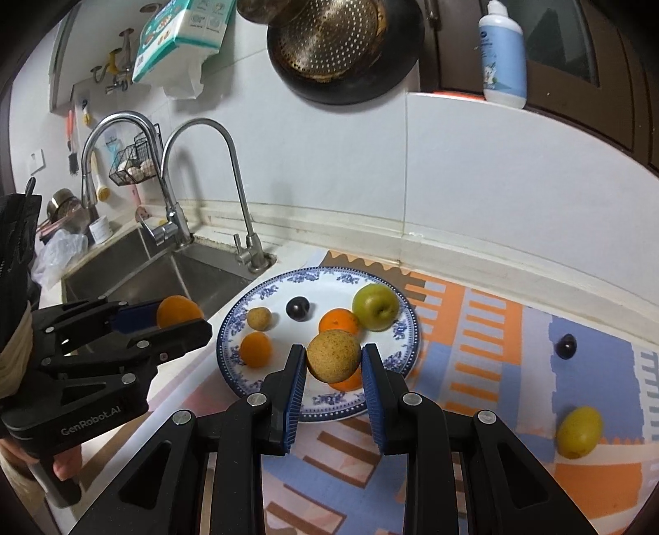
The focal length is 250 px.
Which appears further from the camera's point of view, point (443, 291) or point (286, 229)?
point (286, 229)

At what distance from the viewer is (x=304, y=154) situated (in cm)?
36.5

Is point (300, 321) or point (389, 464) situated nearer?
point (389, 464)

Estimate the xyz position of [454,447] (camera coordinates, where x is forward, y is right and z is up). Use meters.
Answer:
(0.061, 0.038, -0.051)

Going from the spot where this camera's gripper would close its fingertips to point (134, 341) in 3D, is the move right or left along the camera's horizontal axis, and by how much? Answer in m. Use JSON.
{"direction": "left", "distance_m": 0.105}

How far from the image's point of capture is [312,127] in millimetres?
330

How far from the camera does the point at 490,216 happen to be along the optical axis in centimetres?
27.9

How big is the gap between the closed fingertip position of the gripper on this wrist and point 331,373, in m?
0.024

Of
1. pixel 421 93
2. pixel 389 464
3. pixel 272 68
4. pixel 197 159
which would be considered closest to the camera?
pixel 389 464

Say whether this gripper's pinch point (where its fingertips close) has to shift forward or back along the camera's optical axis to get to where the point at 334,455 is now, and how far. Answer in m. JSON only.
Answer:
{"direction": "forward", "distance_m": 0.040}

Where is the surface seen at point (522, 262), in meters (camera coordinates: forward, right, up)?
(0.280, 0.263, 0.028)

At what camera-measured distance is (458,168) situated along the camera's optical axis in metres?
0.267

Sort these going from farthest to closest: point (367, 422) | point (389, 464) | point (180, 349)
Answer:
1. point (367, 422)
2. point (389, 464)
3. point (180, 349)

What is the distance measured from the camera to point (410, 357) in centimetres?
22.6

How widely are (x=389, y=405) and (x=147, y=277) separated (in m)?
0.570

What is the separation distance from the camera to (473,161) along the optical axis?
0.824 feet

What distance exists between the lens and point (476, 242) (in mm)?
309

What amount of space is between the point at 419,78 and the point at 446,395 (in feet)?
1.300

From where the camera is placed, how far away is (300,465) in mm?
163

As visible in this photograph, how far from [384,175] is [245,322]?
10.48 inches

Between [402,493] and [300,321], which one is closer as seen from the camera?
[402,493]

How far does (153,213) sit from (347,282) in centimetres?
85.4

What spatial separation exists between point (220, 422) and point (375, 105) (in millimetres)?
354

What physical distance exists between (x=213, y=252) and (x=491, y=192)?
507 millimetres

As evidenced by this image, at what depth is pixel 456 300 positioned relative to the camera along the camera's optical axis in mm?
297

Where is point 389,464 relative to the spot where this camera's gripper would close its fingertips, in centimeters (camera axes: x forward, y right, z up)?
(2.9, 4.2, -10.5)

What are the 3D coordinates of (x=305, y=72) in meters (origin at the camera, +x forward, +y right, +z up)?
(0.242, -0.036, 0.272)
